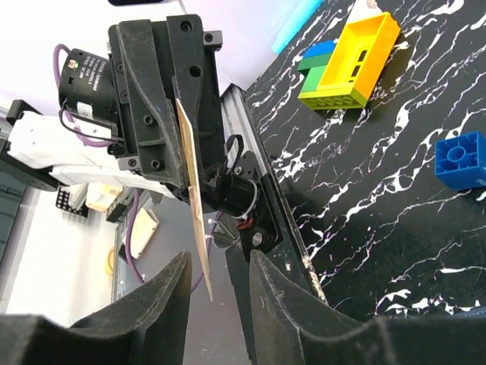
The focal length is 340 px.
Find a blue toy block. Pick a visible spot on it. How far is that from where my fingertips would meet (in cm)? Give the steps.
Where the fingertips would meet: pixel (219, 259), depth ≈ 14.9 cm
Blue toy block: pixel (464, 157), depth ≈ 27.2 cm
Ahead = object depth - fingertip depth = 27.2 - 14.9 = 12.3 cm
Right of the fingertips ≈ 19.5 cm
Down from the fingertips ≈ -6.4 cm
Total distance = √(ahead² + right² + down²) = √(12.3² + 19.5² + (-6.4)²) = 23.9 cm
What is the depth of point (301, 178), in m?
0.48
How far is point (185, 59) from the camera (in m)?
0.21
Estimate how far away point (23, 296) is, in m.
2.10
